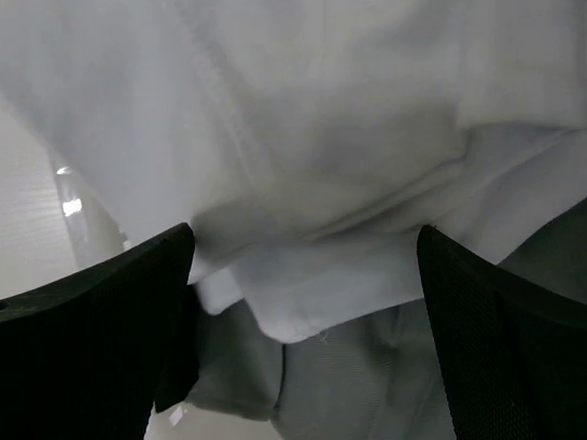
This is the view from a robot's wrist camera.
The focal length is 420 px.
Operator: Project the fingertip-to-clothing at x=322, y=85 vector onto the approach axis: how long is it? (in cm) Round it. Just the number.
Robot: 2
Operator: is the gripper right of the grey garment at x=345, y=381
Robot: No.
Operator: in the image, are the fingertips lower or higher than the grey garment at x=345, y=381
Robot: Higher.
